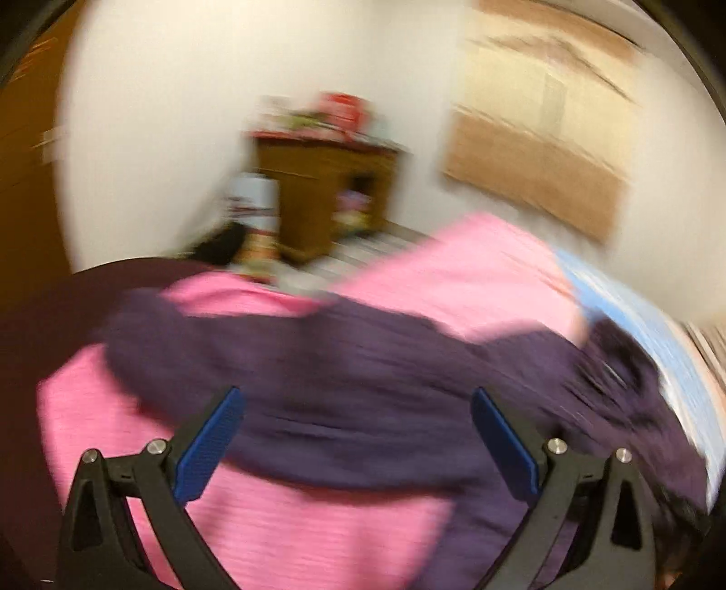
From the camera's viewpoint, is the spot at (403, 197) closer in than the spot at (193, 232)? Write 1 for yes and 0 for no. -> 0
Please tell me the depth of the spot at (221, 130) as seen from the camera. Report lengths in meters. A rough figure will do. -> 1.2
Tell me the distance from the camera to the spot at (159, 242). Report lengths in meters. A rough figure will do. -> 1.3
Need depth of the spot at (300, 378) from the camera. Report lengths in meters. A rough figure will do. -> 0.2
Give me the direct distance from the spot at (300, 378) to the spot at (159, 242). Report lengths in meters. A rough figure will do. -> 1.6
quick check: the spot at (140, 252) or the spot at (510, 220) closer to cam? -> spot at (140, 252)
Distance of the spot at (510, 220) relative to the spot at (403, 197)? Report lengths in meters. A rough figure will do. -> 0.9
